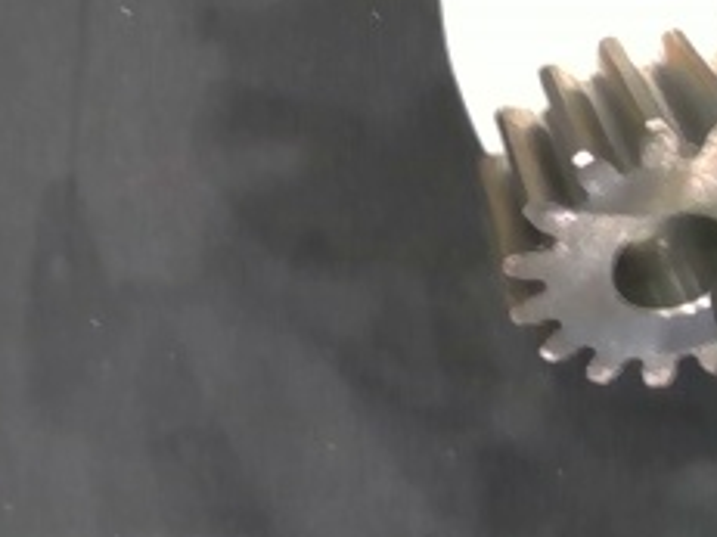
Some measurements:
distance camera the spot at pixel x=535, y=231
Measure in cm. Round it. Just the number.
13
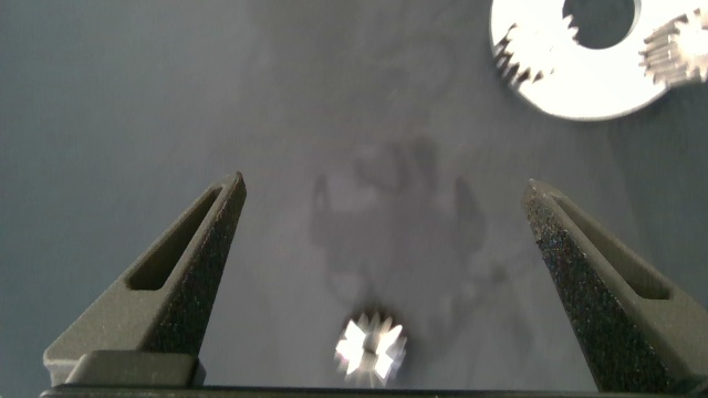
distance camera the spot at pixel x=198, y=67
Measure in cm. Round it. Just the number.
27
